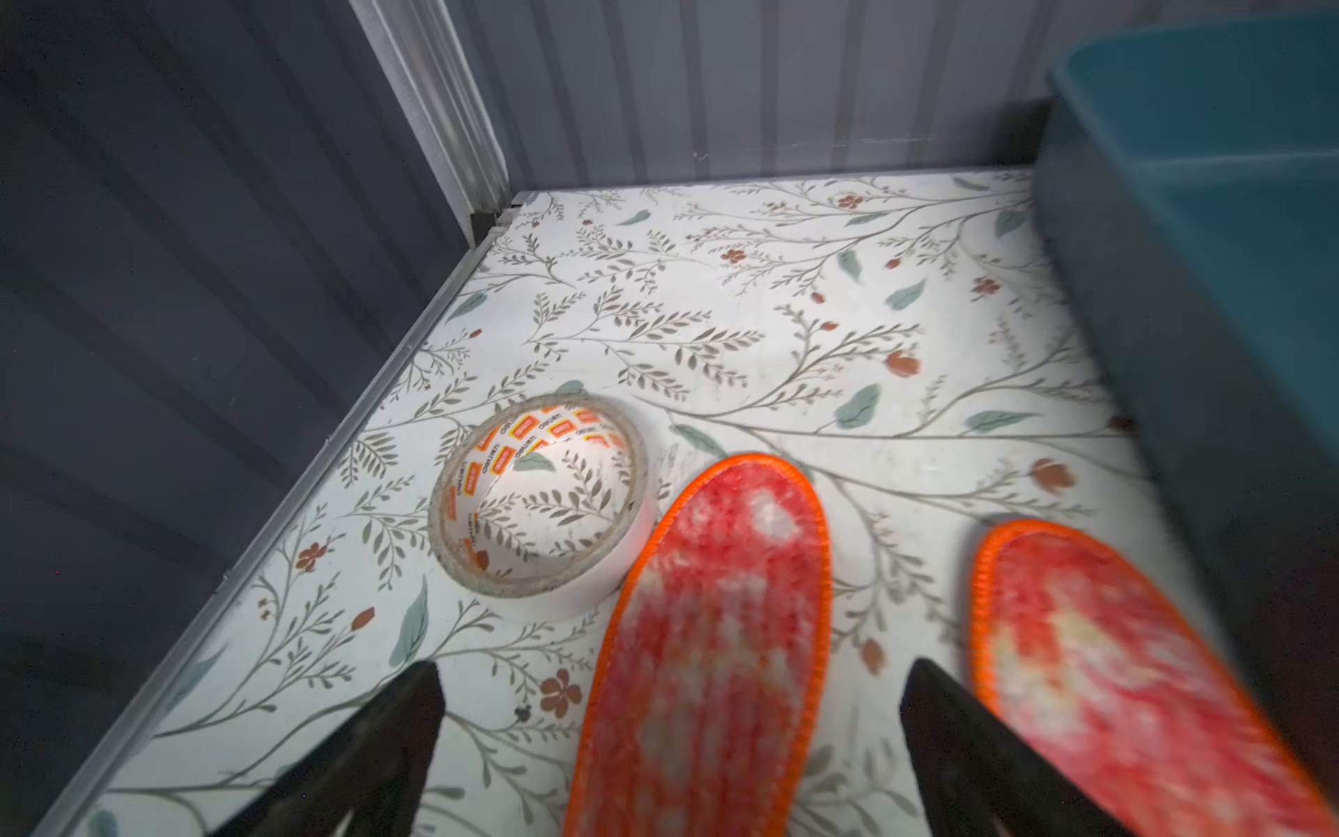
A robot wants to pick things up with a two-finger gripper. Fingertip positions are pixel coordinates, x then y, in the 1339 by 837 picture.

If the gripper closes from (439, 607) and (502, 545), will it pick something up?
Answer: Yes

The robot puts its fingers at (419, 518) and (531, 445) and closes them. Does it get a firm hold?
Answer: No

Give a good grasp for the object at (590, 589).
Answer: [[428, 591], [499, 538]]

